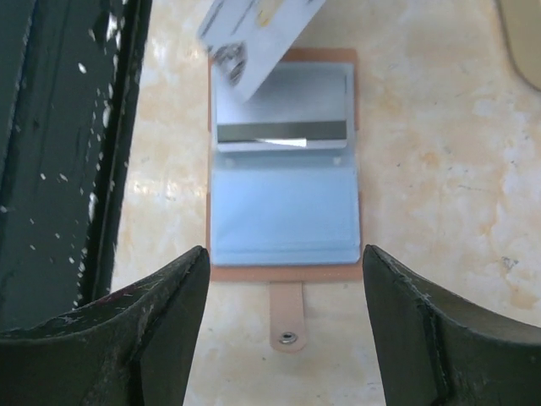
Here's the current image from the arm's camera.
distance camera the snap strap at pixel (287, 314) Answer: 9.2 inches.
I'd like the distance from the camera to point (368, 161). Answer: 9.8 inches.
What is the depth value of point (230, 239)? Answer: 9.3 inches.
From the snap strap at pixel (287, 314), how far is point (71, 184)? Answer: 6.7 inches.
